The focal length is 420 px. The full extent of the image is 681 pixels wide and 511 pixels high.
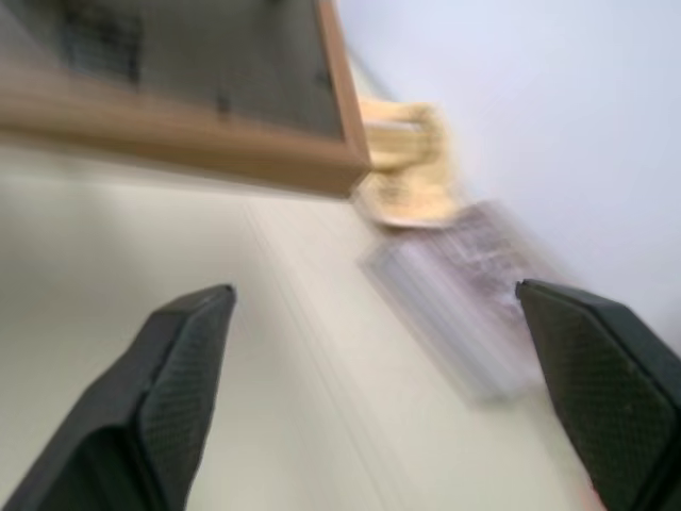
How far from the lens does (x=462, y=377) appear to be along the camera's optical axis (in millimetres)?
365

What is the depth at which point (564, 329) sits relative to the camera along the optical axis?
0.268 feet

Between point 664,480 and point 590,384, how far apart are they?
1.7 cm

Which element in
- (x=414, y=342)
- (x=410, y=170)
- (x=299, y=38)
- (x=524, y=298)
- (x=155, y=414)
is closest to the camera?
(x=155, y=414)

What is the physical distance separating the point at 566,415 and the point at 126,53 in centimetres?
14.4

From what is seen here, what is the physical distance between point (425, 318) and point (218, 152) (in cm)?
28.7

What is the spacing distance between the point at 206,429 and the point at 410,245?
0.315m

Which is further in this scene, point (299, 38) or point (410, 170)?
point (410, 170)

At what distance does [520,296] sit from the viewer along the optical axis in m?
0.102

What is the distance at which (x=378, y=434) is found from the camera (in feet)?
0.923

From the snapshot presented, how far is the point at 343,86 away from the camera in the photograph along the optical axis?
16.5 cm

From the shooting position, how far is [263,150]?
129 mm

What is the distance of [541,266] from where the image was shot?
1.722ft

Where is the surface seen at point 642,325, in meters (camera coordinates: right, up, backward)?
(0.053, -0.012, -0.071)

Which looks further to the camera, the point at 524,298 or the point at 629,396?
the point at 524,298

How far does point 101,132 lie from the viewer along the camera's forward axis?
107 millimetres

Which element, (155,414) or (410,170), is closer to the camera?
(155,414)

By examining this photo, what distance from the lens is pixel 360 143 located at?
0.156 metres

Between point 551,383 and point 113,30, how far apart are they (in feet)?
0.484

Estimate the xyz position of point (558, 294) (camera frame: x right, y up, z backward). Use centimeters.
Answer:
(4.6, -0.8, -8.5)

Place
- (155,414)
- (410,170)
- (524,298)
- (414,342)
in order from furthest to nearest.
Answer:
(410,170) > (414,342) > (524,298) > (155,414)

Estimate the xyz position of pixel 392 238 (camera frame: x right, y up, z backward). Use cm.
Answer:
(6.0, 1.7, -44.2)

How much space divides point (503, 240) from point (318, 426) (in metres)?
0.360
